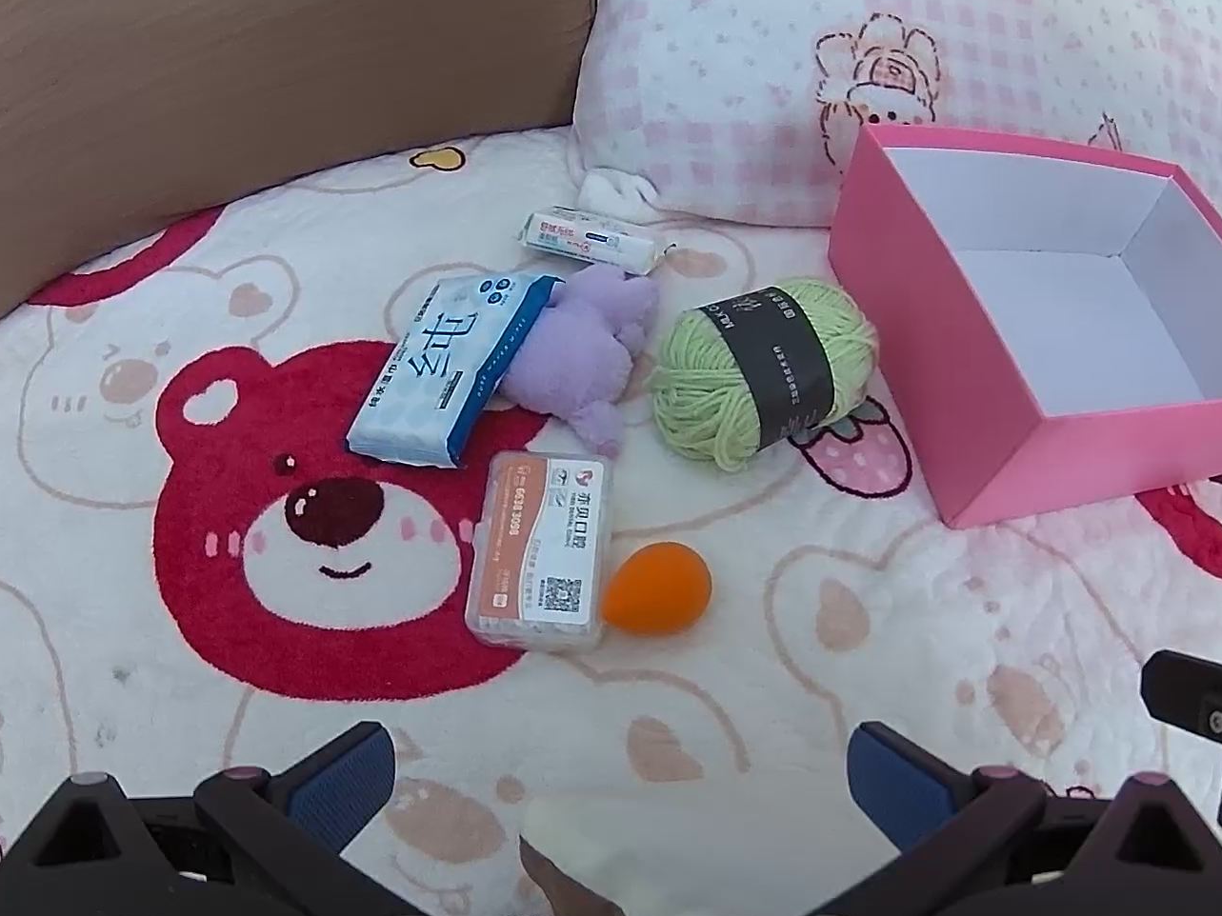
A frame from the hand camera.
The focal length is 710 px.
Q: Tell me the distance from the viewpoint to the pink box located at (1074,322). I need it in millimeters.
A: 399 millimetres.
Q: Edge to edge, how wide is the purple plush located at (571,369), in millimeters?
A: My estimate is 57 millimetres.
Q: From this photo, how wide is the orange egg-shaped sponge located at (662,588), in millimeters?
A: Just about 46 millimetres.
